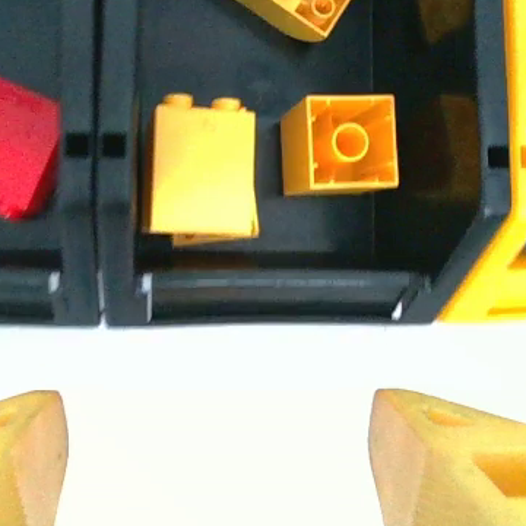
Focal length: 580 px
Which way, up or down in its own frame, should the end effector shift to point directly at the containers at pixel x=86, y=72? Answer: up
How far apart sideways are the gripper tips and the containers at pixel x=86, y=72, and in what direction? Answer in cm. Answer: 3.5 cm to the left
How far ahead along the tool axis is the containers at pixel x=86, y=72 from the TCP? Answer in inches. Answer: 3.5 in
